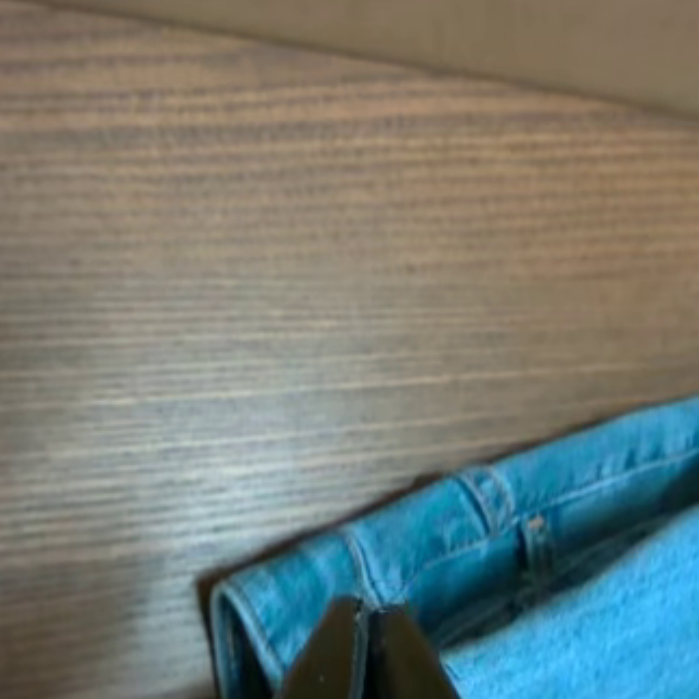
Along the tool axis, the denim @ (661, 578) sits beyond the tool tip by 0.107 m.
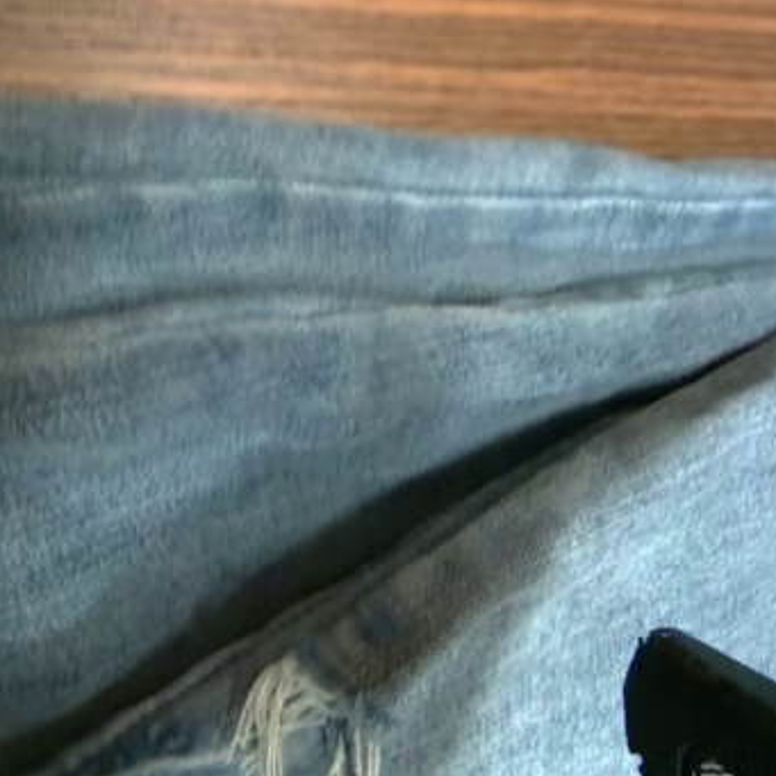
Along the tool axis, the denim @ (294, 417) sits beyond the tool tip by 0.042 m.
